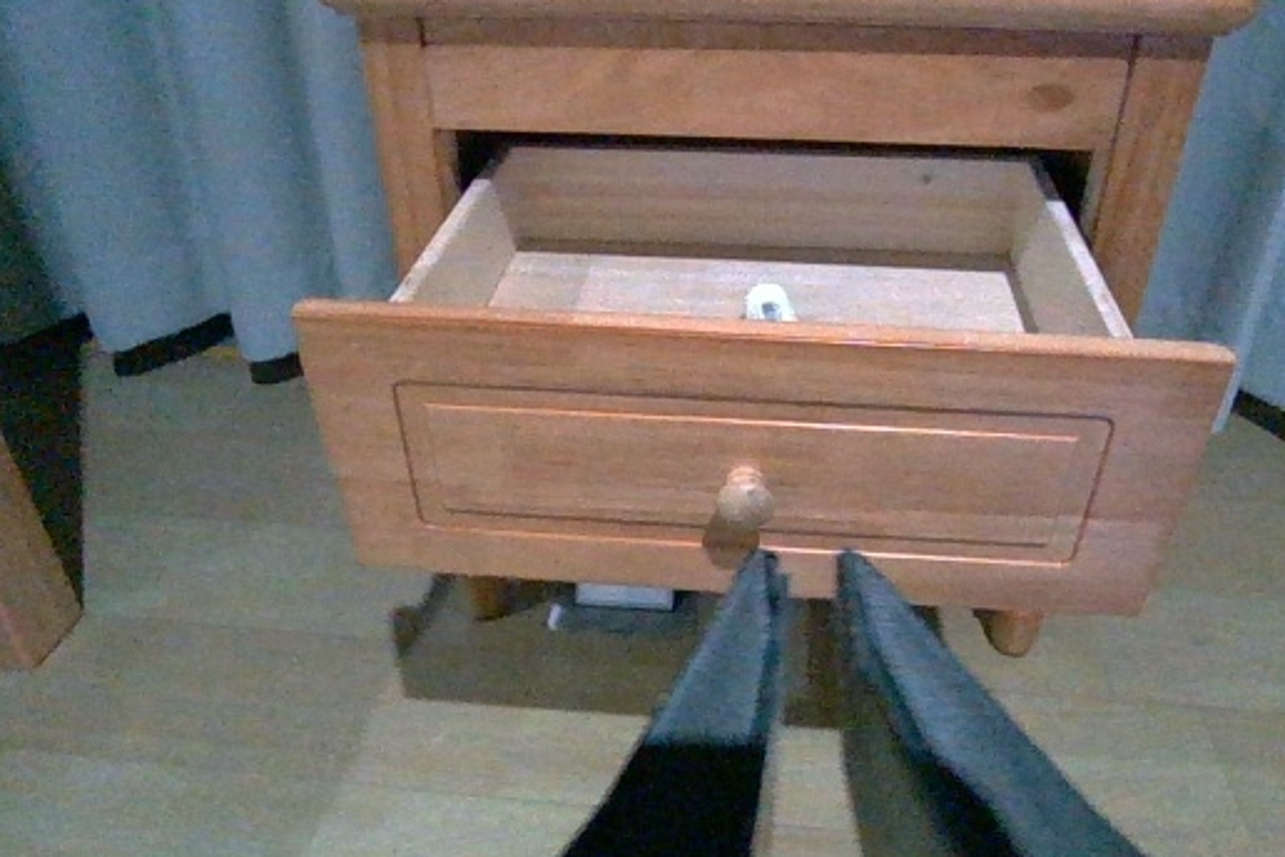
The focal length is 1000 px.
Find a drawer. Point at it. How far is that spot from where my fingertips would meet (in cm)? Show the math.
Where the fingertips would meet: pixel (796, 590), depth ≈ 10.2 cm
Drawer: pixel (564, 404), depth ≈ 41.5 cm
Ahead = object depth − fingertip depth = 41.5 − 10.2 = 31.3 cm
Right of the fingertips ≈ -6.9 cm
Down from the fingertips ≈ -1.1 cm
Straight-line distance = √(ahead² + right² + down²) = √(31.3² + (-6.9)² + (-1.1)²) = 32.1 cm
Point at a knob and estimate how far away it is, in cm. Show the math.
Location: (745, 501)
Edges: (744, 467), (744, 531)
Apparent span = 531 − 467 = 64 px
Actual span ≈ 2.7 cm
Depth = focal length × actual span / apparent span = 1000 × 2.7 / 64 = 42.2 cm
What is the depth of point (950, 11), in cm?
49.3
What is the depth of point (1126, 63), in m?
0.510
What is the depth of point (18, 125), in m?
0.970
